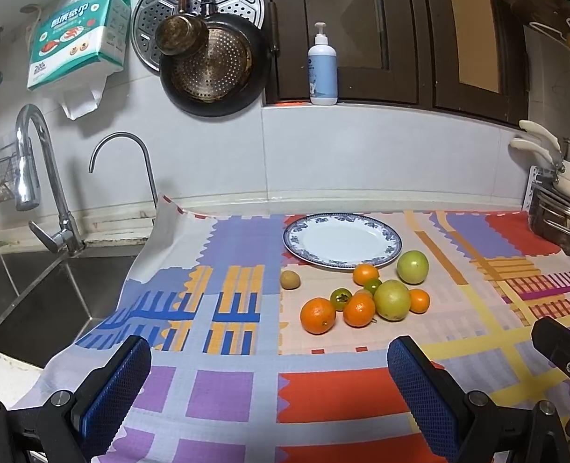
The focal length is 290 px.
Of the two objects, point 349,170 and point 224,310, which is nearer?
point 224,310

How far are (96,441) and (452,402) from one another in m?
0.102

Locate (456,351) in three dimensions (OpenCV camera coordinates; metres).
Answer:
(0.206, 0.135, 0.274)

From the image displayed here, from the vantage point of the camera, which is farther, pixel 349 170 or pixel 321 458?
pixel 349 170

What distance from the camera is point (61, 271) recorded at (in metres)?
0.535

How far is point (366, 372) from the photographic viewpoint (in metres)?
0.265

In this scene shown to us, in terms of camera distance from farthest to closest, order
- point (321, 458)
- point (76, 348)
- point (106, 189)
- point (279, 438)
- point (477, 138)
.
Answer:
1. point (106, 189)
2. point (477, 138)
3. point (76, 348)
4. point (279, 438)
5. point (321, 458)

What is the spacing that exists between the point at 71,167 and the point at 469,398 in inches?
33.02

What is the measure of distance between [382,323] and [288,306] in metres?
0.126

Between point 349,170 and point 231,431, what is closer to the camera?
point 231,431

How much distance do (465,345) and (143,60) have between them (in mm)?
755

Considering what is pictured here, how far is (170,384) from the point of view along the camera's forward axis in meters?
0.253

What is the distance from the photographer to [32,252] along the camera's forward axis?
1.957ft

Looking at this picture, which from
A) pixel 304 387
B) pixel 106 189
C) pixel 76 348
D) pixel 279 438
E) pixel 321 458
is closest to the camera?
pixel 321 458

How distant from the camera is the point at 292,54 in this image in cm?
55.9

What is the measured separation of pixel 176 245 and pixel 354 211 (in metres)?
0.389

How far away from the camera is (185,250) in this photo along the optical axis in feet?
1.726

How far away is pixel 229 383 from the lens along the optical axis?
0.258m

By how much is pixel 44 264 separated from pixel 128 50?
556 millimetres

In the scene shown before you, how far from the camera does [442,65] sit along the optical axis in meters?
0.544

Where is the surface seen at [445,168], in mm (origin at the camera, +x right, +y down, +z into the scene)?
(380, -156, 596)

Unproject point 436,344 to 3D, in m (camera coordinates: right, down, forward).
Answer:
(0.183, 0.129, 0.289)

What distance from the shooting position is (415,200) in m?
0.617
